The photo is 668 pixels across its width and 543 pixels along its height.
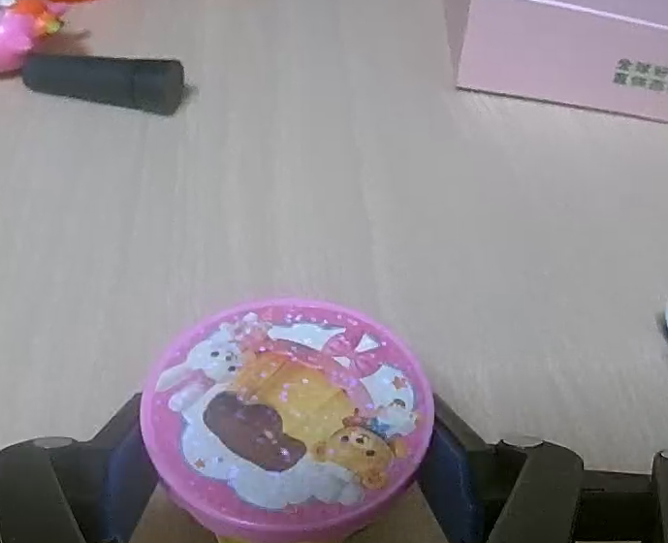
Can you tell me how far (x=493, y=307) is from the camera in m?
0.230

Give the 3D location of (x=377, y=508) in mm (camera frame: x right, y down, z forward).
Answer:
(7, 38, 113)

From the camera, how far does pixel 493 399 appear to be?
0.669 ft

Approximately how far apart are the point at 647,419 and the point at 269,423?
13.4cm

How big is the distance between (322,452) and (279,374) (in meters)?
0.018

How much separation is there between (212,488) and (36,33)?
261mm

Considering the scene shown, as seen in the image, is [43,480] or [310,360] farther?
[310,360]

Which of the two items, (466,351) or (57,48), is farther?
(57,48)

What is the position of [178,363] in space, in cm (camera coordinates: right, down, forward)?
(-2.8, 1.7, 12.9)

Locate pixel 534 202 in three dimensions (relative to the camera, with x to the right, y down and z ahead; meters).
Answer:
(0.078, -0.026, 0.272)

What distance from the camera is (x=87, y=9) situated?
36.8 centimetres

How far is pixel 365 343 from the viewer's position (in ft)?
0.445

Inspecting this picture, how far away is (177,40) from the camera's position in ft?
1.136

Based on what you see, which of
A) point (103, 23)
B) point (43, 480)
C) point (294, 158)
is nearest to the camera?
point (43, 480)

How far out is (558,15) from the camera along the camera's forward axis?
0.295 meters

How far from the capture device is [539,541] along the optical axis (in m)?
0.079

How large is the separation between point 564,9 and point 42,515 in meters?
0.292

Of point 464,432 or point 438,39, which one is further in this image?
point 438,39

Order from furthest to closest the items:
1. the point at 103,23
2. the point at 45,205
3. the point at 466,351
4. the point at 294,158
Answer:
the point at 103,23 > the point at 294,158 > the point at 45,205 > the point at 466,351

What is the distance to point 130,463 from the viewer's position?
11.4 centimetres

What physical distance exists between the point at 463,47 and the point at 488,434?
189 mm

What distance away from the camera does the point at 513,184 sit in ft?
0.915

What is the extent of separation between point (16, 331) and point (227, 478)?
0.401ft
